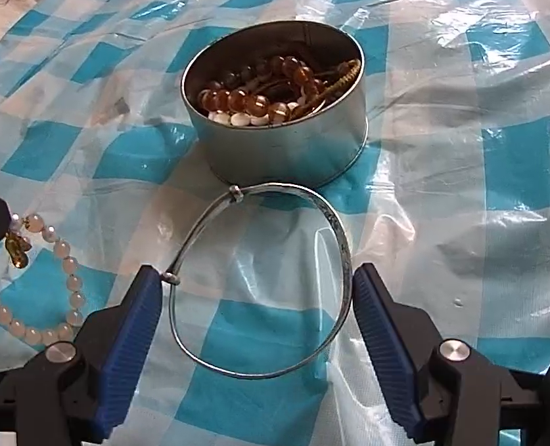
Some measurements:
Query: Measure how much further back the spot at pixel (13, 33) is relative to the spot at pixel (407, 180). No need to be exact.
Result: approx. 8 in
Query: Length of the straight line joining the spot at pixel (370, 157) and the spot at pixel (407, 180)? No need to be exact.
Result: approx. 1 in
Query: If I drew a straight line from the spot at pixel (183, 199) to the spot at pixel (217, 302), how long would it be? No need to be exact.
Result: approx. 3 in
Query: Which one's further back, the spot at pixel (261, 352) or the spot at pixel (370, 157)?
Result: the spot at pixel (370, 157)
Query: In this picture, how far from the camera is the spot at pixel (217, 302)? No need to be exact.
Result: approx. 7 in
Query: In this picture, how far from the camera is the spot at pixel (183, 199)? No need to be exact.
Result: approx. 8 in
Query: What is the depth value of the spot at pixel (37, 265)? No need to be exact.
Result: approx. 8 in
